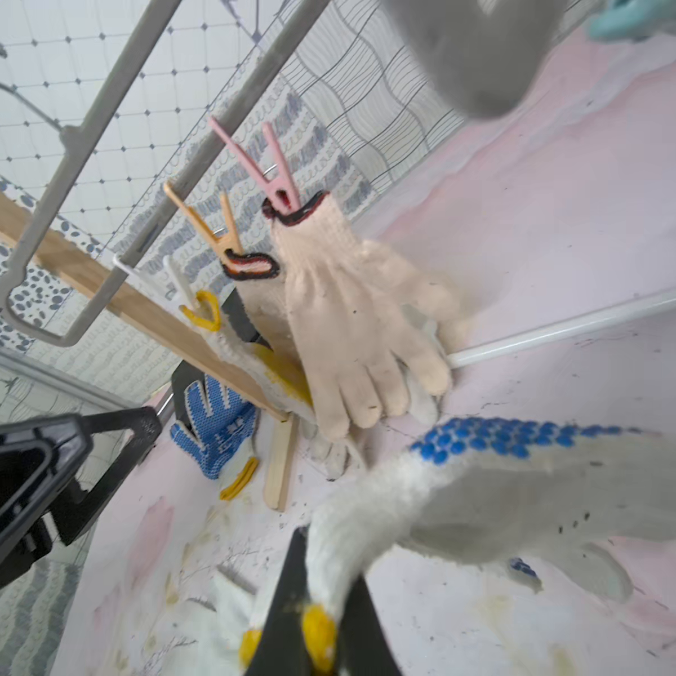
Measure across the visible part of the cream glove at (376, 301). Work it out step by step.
Physical span ≈ 12.2 cm
Opposite edges: (290, 327), (442, 282)
Apparent span = √((442 − 290)² + (327 − 282)²) = 159 px
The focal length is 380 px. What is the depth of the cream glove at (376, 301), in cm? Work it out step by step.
Distance from the camera = focal length × physical span / apparent span = 380 × 12.2 / 159 = 29.2 cm
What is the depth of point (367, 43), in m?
0.500
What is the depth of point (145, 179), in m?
0.606
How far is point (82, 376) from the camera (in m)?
0.905
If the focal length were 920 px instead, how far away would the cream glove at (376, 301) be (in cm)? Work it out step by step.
Distance from the camera = focal length × physical span / apparent span = 920 × 12.2 / 159 = 70.6 cm
